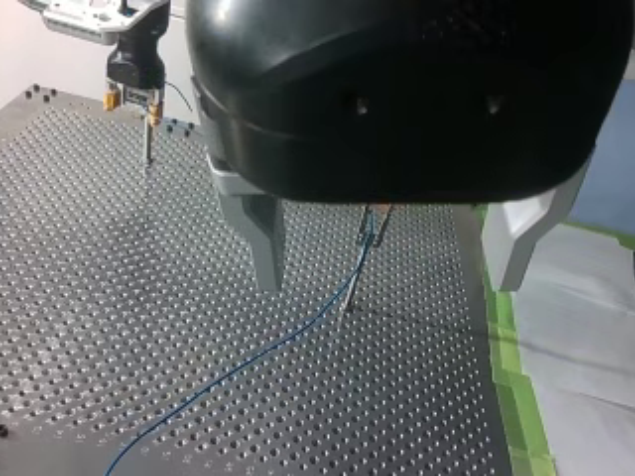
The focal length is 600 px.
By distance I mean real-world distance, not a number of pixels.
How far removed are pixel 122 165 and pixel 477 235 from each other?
0.582 m

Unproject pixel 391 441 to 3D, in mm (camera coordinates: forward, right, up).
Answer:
(632, 79, -216)

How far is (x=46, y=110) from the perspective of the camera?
3.386 feet

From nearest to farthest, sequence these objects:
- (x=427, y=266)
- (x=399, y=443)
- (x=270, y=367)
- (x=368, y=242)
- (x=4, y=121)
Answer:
(x=399, y=443)
(x=270, y=367)
(x=368, y=242)
(x=427, y=266)
(x=4, y=121)

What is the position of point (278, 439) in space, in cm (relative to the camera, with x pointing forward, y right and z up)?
(60.7, -3.9, -20.4)

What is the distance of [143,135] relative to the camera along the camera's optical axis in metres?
0.945

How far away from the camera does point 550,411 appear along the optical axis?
71.8 cm

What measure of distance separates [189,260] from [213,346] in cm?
15.3

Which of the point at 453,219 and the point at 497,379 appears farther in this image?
the point at 453,219

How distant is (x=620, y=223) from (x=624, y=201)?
62 mm

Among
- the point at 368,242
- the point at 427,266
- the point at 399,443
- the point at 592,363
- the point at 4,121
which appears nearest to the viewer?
the point at 399,443

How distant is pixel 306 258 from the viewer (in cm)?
85.6

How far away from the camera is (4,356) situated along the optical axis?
62.2 cm

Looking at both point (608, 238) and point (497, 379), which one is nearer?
point (497, 379)

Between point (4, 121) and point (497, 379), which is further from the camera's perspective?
point (4, 121)

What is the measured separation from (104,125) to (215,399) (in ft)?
1.933

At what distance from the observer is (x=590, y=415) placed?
732mm

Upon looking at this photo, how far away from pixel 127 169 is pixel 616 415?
76.9 centimetres

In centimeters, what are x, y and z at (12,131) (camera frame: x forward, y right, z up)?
(95.5, -46.7, 16.3)

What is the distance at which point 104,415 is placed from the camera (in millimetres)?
590

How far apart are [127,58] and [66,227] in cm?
23.2

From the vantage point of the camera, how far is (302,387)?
2.186 feet

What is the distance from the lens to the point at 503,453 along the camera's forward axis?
65.0 cm
